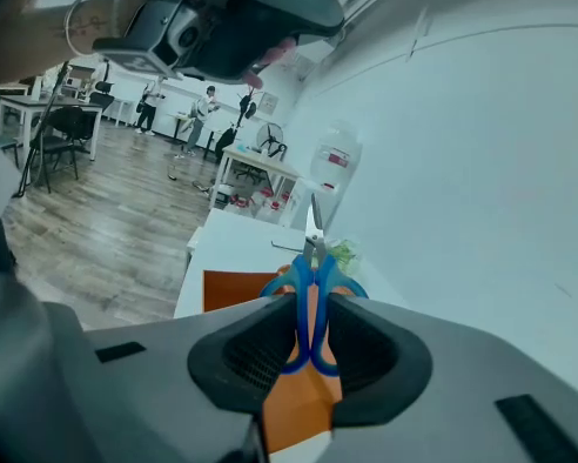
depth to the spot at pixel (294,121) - 3.604 m
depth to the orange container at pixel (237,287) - 0.315 m
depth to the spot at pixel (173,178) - 2.297 m
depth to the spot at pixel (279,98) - 4.081 m
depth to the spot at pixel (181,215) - 1.743 m
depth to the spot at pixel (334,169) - 1.250 m
